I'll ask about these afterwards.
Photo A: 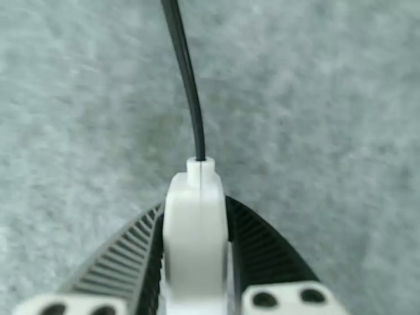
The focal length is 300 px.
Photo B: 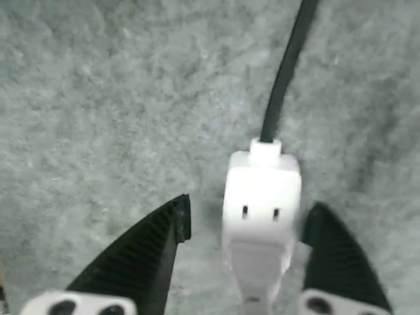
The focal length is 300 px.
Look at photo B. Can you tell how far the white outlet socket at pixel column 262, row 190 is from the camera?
11.1 cm.
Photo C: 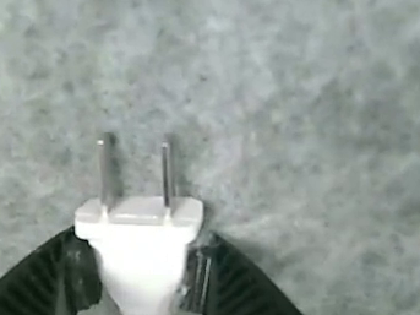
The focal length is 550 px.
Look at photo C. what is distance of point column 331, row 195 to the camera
11.8 cm.
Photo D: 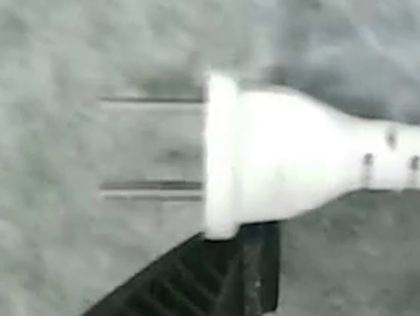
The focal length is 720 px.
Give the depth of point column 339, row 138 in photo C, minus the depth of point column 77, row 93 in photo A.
-5.4 cm.
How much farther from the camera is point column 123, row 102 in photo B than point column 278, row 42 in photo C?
2.0 cm.
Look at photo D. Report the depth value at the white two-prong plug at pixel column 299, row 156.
9.8 cm.
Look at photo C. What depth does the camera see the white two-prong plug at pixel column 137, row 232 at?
10.8 cm.
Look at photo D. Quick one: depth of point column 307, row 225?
11.9 cm.
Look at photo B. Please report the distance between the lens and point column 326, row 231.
10.6 cm.
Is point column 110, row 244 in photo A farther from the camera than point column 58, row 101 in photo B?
No.
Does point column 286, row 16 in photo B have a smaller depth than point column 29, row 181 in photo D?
Yes.
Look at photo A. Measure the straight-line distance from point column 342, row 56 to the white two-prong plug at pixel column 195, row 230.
9.9 cm.
